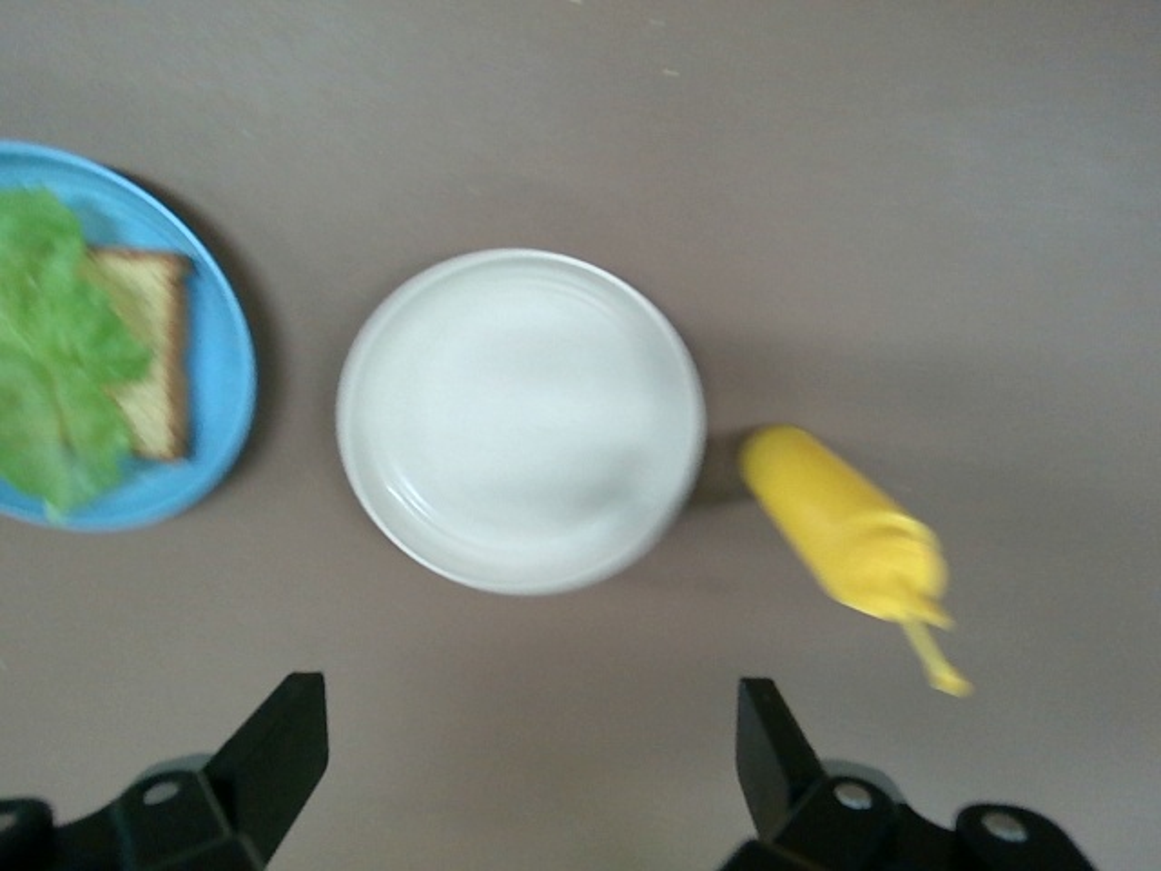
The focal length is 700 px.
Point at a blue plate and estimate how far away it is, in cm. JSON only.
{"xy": [115, 209], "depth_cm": 34.3}
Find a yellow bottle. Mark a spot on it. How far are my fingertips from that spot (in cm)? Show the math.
Where the fingertips would meet: pixel (539, 694), depth ≈ 16.4 cm
Yellow bottle: pixel (868, 552), depth ≈ 29.5 cm
Forward = object depth − fingertip depth = 29.5 − 16.4 = 13.1 cm
Right of the fingertips ≈ 13.0 cm
Down from the fingertips ≈ -1.2 cm
Distance = √(forward² + right² + down²) = √(13.1² + 13.0² + (-1.2)²) = 18.5 cm
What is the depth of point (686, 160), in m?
0.370
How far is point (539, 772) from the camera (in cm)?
49.0
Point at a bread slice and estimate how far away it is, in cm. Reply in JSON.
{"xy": [142, 280], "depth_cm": 35.4}
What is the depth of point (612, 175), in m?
0.370
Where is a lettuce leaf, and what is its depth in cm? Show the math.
Location: (66, 345)
Edges: (75, 216), (75, 507)
Apparent size = 507 − 216 = 291 px
Real size ≈ 15.4 cm
Distance = focal length × real size ÷ apparent size = 700 × 15.4 ÷ 291 = 37.0 cm
